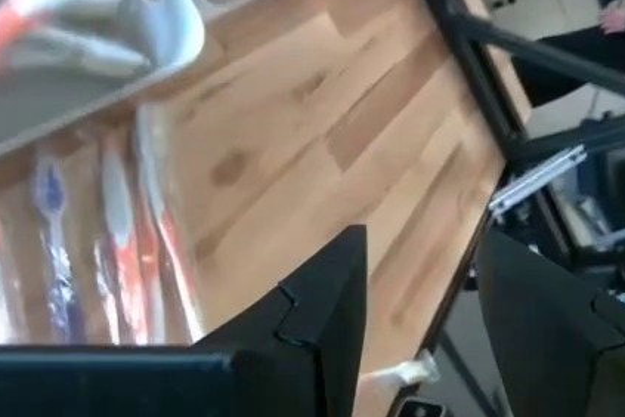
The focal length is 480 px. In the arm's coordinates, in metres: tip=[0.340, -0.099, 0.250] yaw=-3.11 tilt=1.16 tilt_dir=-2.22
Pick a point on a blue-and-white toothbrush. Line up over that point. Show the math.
Blue-and-white toothbrush: pixel (68, 326)
Where the gripper would land: (12, 325)
Offset right in the image: about 0.024 m
Offset up in the image: about 0.002 m
Image right, in the arm's axes = (cos(yaw), sin(yaw)) = (cos(-3.11), sin(-3.11)) = (-1.000, -0.032)
Image up, in the arm's axes = (-sin(yaw), cos(yaw)) = (0.032, -1.000)
Move = offset right * image right + offset up * image up = 0.024 * (-1.000, -0.032) + 0.002 * (0.032, -1.000) = (-0.024, -0.003) m
Goal = tip + move = (0.340, -0.099) + (-0.024, -0.003) = (0.316, -0.102) m
Length of the move = sqrt((-0.024)^2 + (-0.003)^2) = 0.024 m
Already lined up (within 0.02 m)? 0.024 >= 0.02, so no
